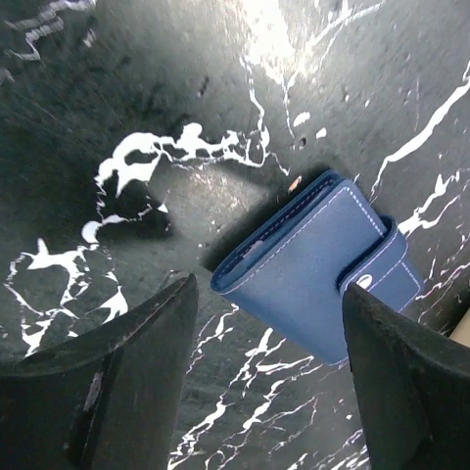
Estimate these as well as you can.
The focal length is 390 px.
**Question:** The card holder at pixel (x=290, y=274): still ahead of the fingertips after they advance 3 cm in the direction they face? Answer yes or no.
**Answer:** No.

